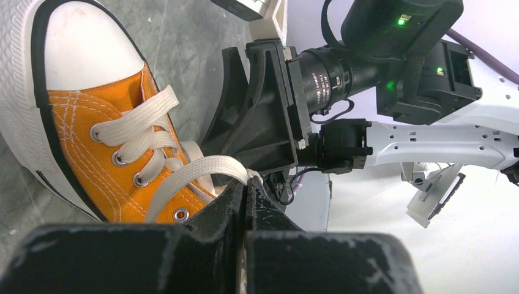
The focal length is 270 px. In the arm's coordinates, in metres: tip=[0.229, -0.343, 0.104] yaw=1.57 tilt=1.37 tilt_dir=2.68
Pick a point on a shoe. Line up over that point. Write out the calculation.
Shoe: at (92, 128)
Where the gripper would land: (187, 180)
Error right in the picture ≈ -0.057 m
Error up in the picture ≈ 0.021 m
Picture right, in the arm's axes = (cos(yaw), sin(yaw)) = (cos(1.57), sin(1.57)) = (0.001, 1.000)
Picture up, in the arm's axes = (-sin(yaw), cos(yaw)) = (-1.000, 0.001)
Move = error right · picture right + error up · picture up = -0.057 · (0.001, 1.000) + 0.021 · (-1.000, 0.001) = (-0.021, -0.057) m
Goal = tip + move = (0.229, -0.343) + (-0.021, -0.057) = (0.208, -0.400) m
Distance to move = √((-0.021)² + (-0.057)²) = 0.061 m
Lined up already (within 0.02 m)? 0.061 ≥ 0.02, so no
